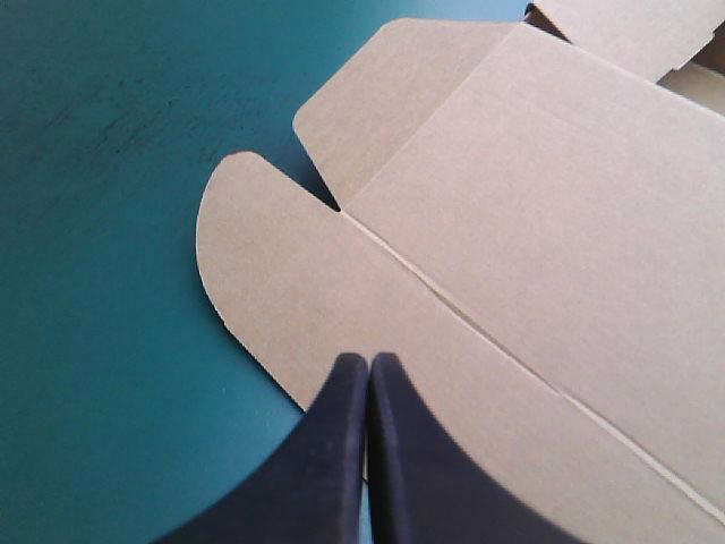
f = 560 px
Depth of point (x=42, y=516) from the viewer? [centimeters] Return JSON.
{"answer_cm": 27.8}
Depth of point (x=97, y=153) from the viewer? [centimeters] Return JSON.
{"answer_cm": 44.4}
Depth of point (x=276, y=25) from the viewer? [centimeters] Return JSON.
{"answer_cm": 55.7}
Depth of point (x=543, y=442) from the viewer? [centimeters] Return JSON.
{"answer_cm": 28.6}
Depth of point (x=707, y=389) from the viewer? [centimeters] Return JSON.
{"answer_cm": 27.8}
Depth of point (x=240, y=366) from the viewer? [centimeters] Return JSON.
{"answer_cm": 32.9}
